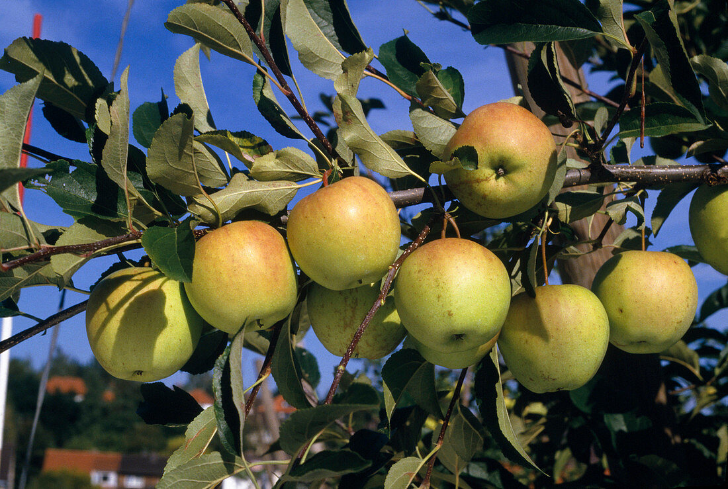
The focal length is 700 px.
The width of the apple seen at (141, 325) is 75 mm.
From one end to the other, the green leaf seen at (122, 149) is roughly 86 mm.
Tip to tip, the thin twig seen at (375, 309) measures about 135 mm.
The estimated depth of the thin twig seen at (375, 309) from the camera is 429 mm.
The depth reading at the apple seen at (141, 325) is 455 mm.
